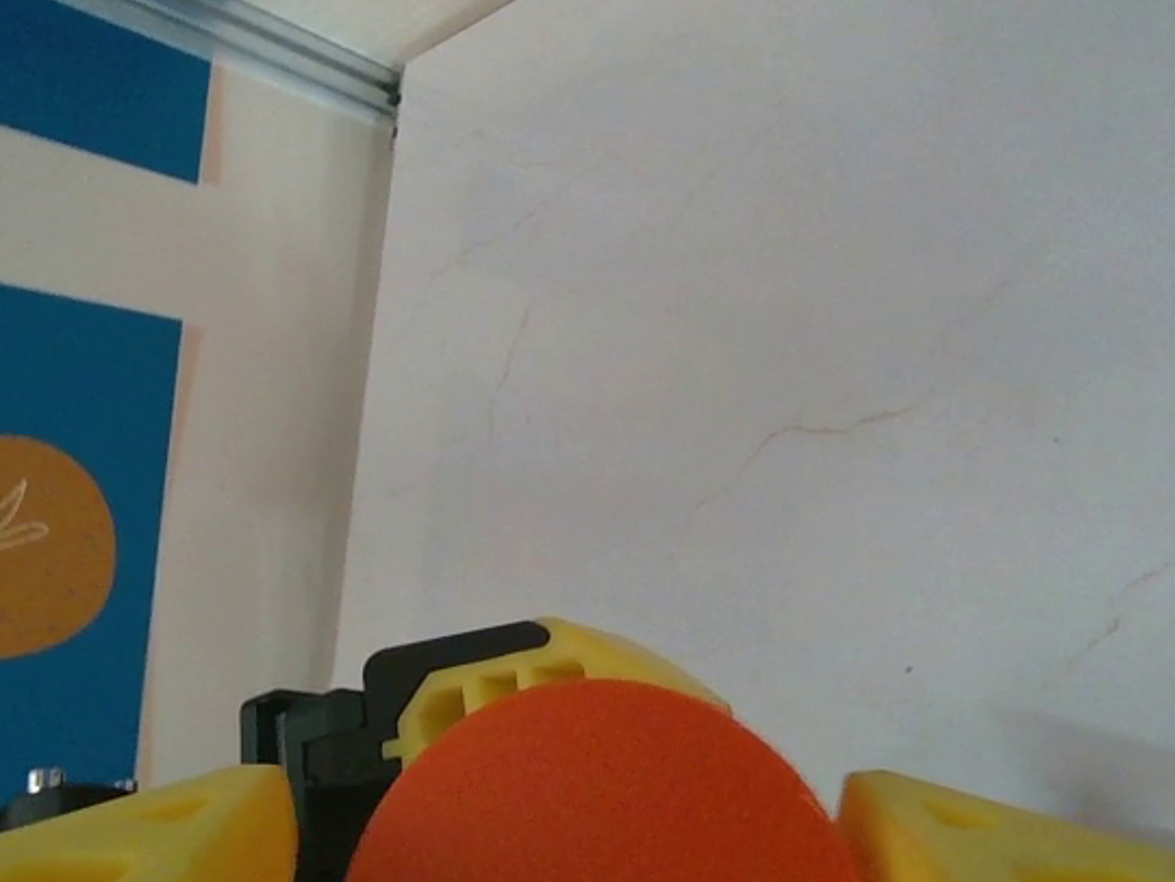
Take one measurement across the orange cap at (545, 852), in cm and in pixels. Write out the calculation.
Real size ≈ 4.2 cm
Edges: (357, 852), (848, 852)
Size in pixels = 848 − 357 = 491 px
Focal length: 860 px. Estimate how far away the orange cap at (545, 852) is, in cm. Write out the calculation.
Distance from the camera = focal length × real size ÷ size in pixels = 860 × 4.2 ÷ 491 = 7.4 cm
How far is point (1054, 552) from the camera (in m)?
0.299
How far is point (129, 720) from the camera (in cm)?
67.4
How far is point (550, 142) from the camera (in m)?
0.542
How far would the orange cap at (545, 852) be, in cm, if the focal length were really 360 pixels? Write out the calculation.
Distance from the camera = focal length × real size ÷ size in pixels = 360 × 4.2 ÷ 491 = 3.1 cm
